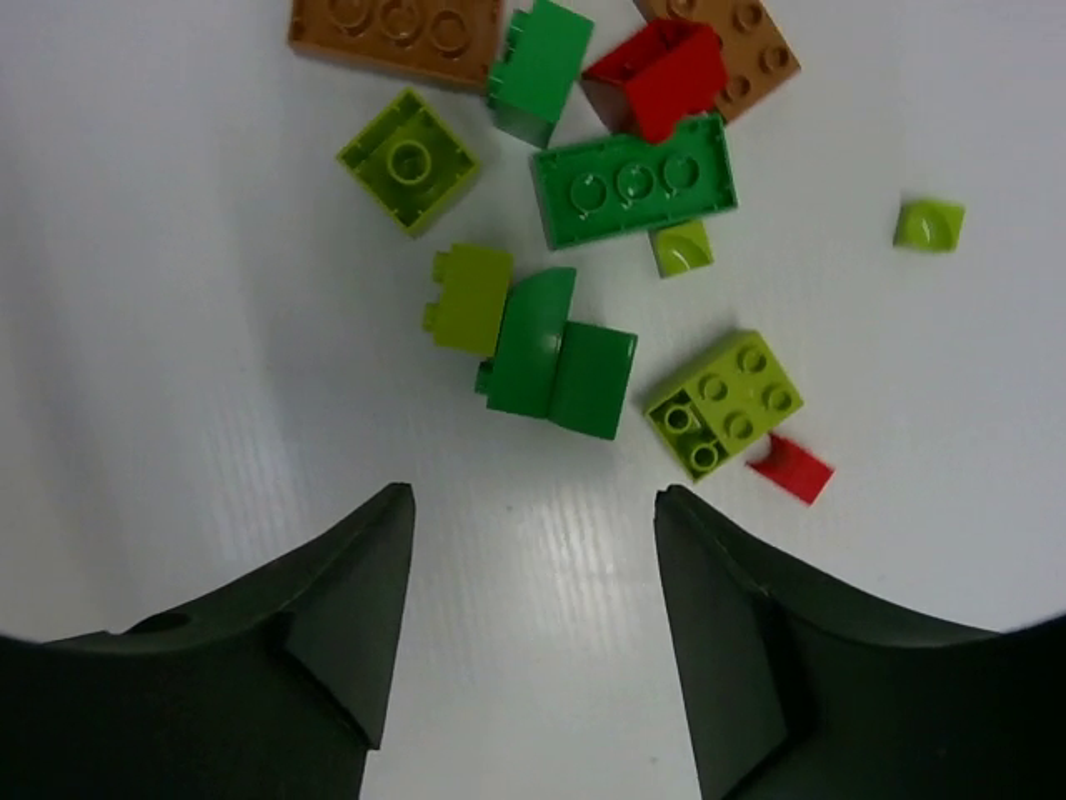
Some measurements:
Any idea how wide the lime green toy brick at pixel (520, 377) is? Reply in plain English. Best guess: 1.9 cm.
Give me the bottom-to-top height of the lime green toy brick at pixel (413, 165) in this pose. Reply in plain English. Its top is 2.0 cm up.
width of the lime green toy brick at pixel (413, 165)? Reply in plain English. About 3.4 cm across.
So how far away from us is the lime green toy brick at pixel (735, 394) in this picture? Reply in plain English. The lime green toy brick at pixel (735, 394) sits about 22.1 cm away.
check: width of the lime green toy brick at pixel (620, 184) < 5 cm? Yep
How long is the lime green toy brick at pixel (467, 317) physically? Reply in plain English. Around 3.1 cm long.
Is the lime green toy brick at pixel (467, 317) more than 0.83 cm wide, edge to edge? Yep
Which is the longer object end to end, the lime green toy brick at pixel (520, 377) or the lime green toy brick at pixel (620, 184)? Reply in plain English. That would be the lime green toy brick at pixel (620, 184).
